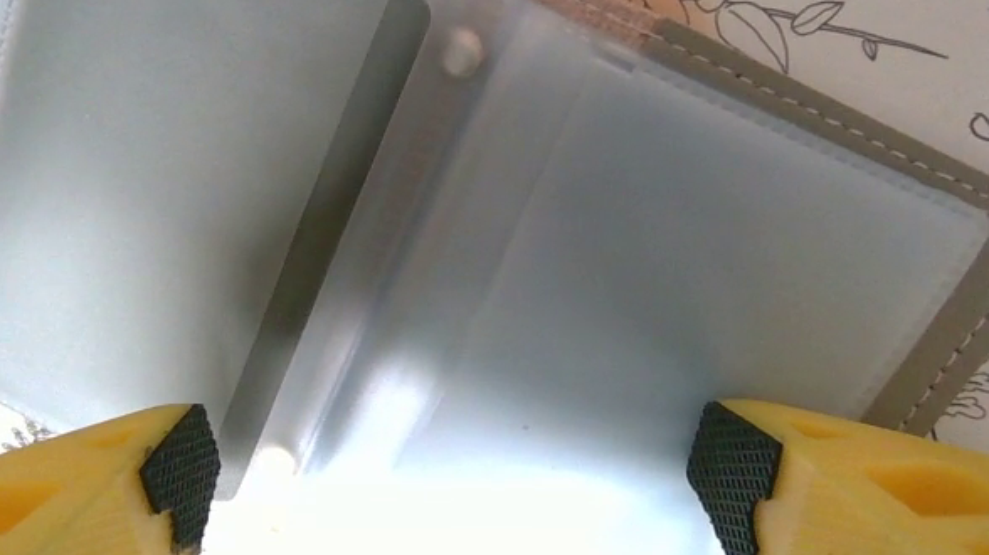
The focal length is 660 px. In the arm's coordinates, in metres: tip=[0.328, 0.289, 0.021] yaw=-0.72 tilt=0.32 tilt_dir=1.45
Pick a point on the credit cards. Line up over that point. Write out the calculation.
Credit cards: at (184, 115)
Spot straight below the gripper: (470, 409)
Offset right in the picture ≈ -0.038 m
Offset up in the picture ≈ 0.045 m
Picture right, in the arm's axes = (cos(yaw), sin(yaw)) = (cos(-0.72), sin(-0.72)) = (0.752, -0.659)
Picture up, in the arm's axes = (-sin(yaw), cos(yaw)) = (0.659, 0.752)
Move = offset right × picture right + offset up × picture up = -0.038 × (0.752, -0.659) + 0.045 × (0.659, 0.752) = (0.001, 0.059) m
Target = tip + move = (0.328, 0.289) + (0.001, 0.059) = (0.329, 0.348) m
Length of the move = √(0.001² + 0.059²) = 0.059 m
Lined up before the move (within 0.02 m)? 0.059 ≥ 0.02, so no
